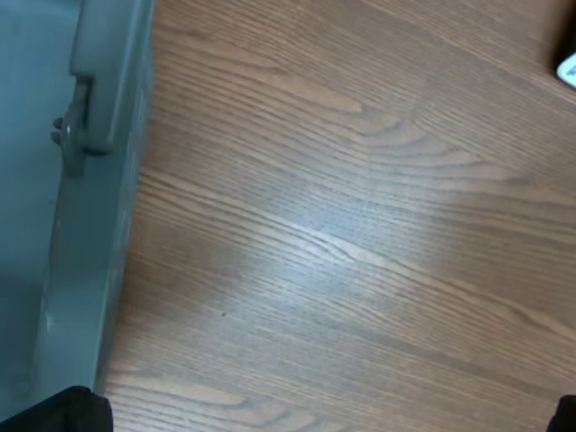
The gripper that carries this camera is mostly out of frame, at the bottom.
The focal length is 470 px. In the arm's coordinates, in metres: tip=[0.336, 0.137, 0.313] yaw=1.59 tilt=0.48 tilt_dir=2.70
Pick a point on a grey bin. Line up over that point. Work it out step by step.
Grey bin: at (0, 207)
Going straight down, the gripper lands at: (240, 279)
Offset right in the image ~ -0.186 m
Offset up in the image ~ 0.059 m
Image right, in the arm's axes = (cos(yaw), sin(yaw)) = (cos(1.59), sin(1.59)) = (-0.019, 1.000)
Image up, in the arm's axes = (-sin(yaw), cos(yaw)) = (-1.000, -0.019)
Move = offset right * image right + offset up * image up = -0.186 * (-0.019, 1.000) + 0.059 * (-1.000, -0.019) = (-0.055, -0.187) m
Target = tip + move = (0.336, 0.137) + (-0.055, -0.187) = (0.281, -0.050) m
Length of the move = sqrt((-0.055)**2 + (-0.187)**2) = 0.195 m
Lined up before moving (within 0.02 m)? 0.195 >= 0.02, so no
